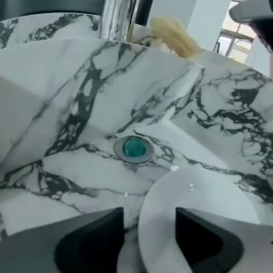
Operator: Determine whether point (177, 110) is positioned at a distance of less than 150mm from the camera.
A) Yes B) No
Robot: B) No
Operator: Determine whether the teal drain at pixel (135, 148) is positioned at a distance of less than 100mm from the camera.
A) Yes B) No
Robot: B) No
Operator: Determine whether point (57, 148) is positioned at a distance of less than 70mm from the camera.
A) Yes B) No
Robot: B) No
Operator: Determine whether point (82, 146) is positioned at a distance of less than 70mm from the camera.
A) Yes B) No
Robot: B) No
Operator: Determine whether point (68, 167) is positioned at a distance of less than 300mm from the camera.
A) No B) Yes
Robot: B) Yes
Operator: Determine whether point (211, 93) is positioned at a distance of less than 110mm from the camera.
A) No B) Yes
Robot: A) No
